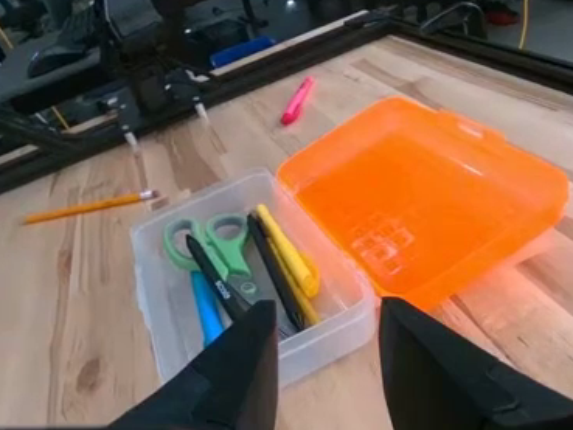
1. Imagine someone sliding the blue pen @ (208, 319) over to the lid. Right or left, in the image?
right
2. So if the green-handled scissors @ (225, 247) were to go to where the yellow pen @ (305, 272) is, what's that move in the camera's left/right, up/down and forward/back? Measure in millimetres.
right by 60, down by 16 and back by 48
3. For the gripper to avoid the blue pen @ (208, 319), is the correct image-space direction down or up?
up
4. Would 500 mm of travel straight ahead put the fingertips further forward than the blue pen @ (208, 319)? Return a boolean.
True
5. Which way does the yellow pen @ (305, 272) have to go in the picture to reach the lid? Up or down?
up
